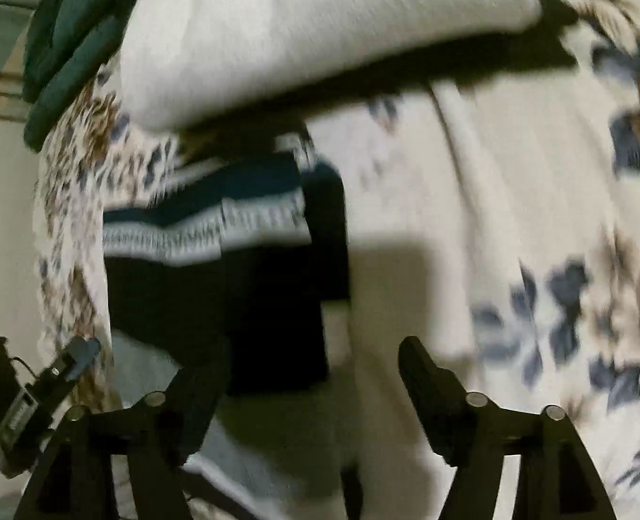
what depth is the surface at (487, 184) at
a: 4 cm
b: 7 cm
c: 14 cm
c
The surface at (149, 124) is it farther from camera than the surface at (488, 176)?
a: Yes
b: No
a
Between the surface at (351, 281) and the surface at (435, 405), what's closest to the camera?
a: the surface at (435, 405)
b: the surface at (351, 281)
a
